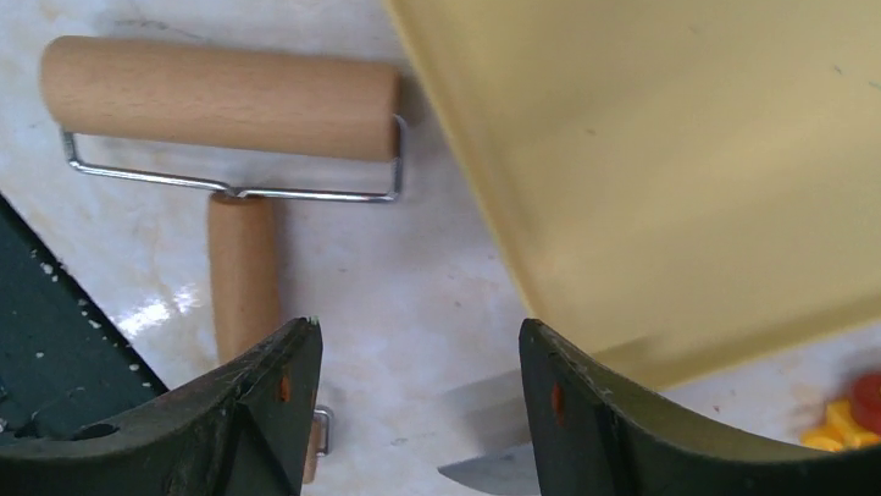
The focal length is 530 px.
Length of the wooden cylinder at x=133, y=89, in inches?
Somewhere around 4.2 inches.
How much is the width of the wooden cylinder at x=133, y=89, in inches?
It measures about 1.2 inches.
Depth to the wooden cylinder at x=133, y=89, please. [inches]
Around 6.2 inches.
The matte pale yellow tray — depth, in inches?
I'd estimate 6.9 inches.
